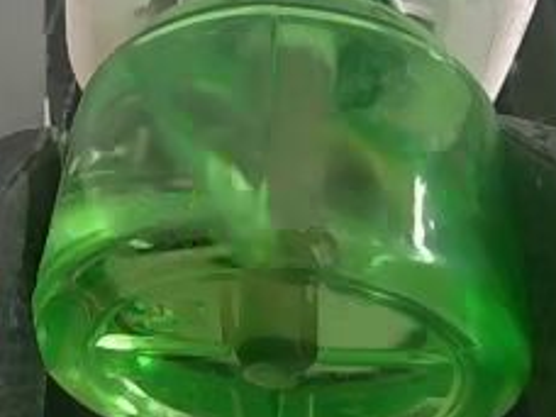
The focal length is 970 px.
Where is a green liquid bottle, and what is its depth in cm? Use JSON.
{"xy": [276, 286], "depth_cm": 7.7}
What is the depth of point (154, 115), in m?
0.09
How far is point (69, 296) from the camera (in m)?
0.08
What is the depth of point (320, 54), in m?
0.09
